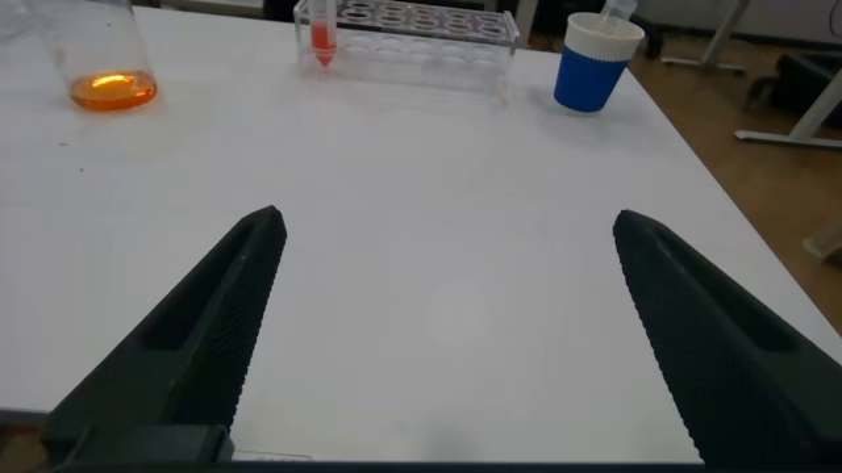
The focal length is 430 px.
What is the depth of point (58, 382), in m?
0.216
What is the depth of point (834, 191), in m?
1.797
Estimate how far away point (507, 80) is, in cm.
54.0
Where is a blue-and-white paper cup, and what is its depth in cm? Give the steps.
Position in the image: (597, 53)
Endpoints: (586, 112), (604, 33)
Span in the image = √((604 - 586)² + (112 - 33)²) = 81 px
Real span ≈ 8.6 cm
Distance from the camera = focal length · real span / span in the image = 430 · 8.6 / 81 = 45.7 cm
